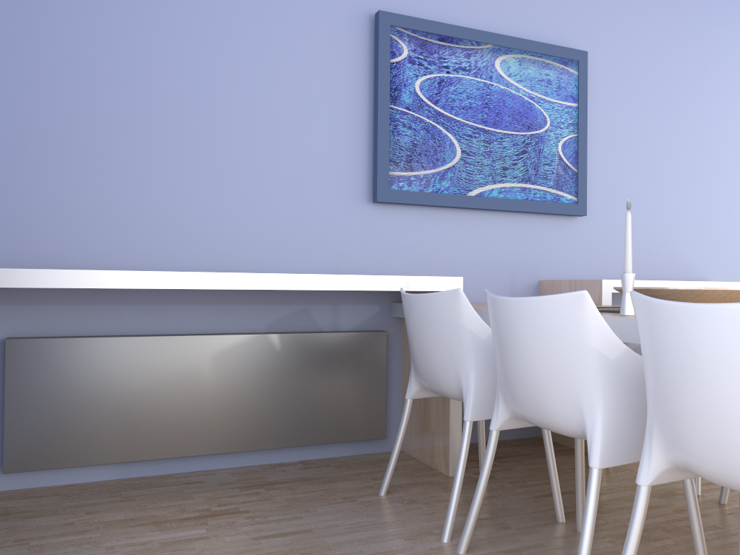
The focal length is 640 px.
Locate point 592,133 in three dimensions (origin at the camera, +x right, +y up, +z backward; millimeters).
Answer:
(1250, 811, -3604)

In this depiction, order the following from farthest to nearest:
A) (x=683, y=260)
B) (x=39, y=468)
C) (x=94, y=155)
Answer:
(x=683, y=260)
(x=94, y=155)
(x=39, y=468)

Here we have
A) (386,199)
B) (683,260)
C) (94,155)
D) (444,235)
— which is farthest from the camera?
(683,260)

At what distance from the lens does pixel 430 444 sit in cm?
285

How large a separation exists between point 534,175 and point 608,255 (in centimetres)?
70

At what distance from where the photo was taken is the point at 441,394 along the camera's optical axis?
7.46 feet

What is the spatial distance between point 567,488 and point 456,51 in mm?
2089

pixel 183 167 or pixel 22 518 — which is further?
pixel 183 167

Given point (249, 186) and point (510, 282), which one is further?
point (510, 282)

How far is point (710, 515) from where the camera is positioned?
2.26 meters

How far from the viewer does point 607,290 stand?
3041 millimetres

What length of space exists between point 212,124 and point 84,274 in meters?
0.94

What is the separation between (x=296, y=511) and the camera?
226cm

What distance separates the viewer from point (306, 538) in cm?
202

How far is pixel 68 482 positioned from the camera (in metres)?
2.54

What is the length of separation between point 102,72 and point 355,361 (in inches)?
64.0

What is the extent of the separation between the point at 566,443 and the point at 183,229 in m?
2.13

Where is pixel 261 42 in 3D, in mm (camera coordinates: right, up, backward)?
(-482, 1047, -2861)

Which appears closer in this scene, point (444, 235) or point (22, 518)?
point (22, 518)

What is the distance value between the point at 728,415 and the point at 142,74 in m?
2.44

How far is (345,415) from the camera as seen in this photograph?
292 centimetres

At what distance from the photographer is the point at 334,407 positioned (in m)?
2.90

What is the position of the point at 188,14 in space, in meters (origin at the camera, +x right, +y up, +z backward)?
(-0.78, 1.12, -2.73)
